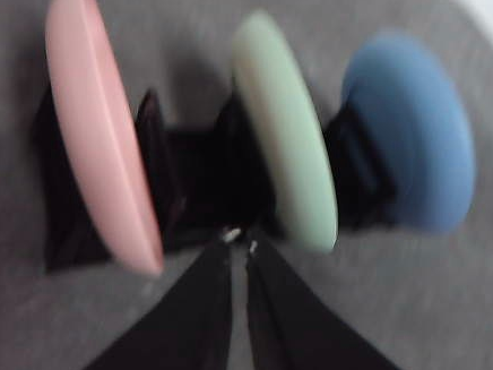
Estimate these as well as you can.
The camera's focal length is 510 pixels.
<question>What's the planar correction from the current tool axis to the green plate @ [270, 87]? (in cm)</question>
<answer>Right by 1.8 cm, down by 2.3 cm</answer>
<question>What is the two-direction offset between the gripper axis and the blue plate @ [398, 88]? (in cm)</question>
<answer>Right by 13.5 cm, down by 5.7 cm</answer>
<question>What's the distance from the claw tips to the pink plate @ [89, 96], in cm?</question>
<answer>About 14.4 cm</answer>
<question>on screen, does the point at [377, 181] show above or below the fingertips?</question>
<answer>Above</answer>
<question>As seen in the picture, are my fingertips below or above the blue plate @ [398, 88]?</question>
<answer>Below</answer>
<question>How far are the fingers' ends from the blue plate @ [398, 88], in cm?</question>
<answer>About 35.2 cm</answer>
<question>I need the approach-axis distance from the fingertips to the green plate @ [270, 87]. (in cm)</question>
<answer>About 21.1 cm</answer>
